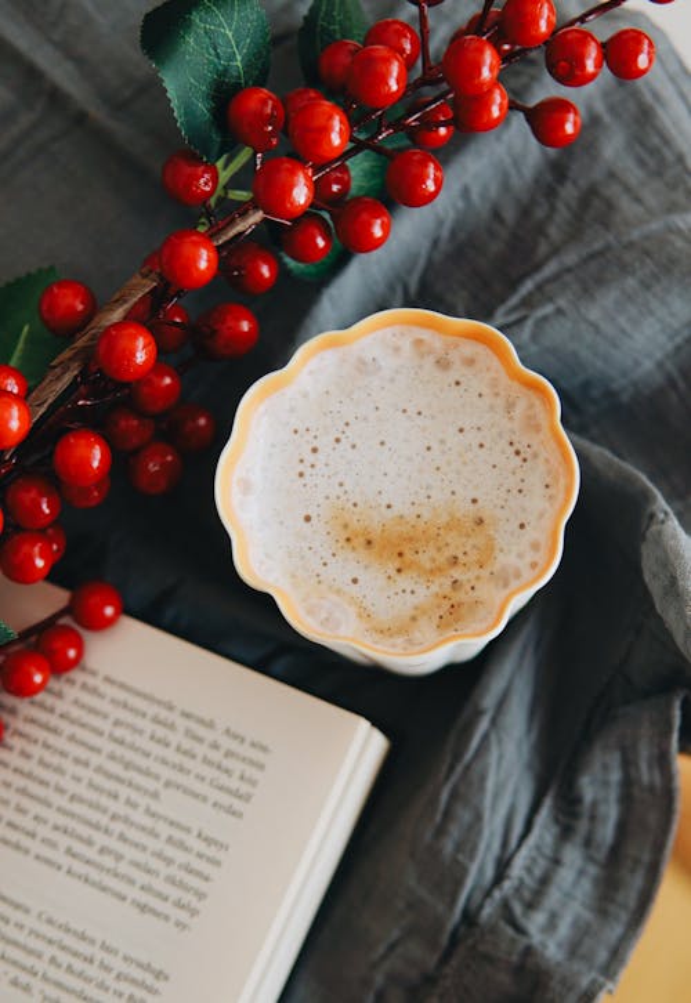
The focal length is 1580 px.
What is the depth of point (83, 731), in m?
0.42
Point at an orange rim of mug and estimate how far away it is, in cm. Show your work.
Location: (351, 337)
Edges: (227, 528), (556, 395)
Apparent size = √((556 − 227)² + (528 − 395)²) = 355 px
Actual size ≈ 8.9 cm
Distance from the camera = focal length × actual size ÷ apparent size = 1580 × 8.9 ÷ 355 = 39.6 cm
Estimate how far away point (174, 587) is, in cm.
44.7
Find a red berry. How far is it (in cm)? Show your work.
Location: (256, 118)
Edges: (248, 87), (266, 152)
Apparent size = √((266 − 248)² + (152 − 87)²) = 67 px
Actual size ≈ 1.6 cm
Distance from the camera = focal length × actual size ÷ apparent size = 1580 × 1.6 ÷ 67 = 37.7 cm
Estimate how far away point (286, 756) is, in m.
0.41
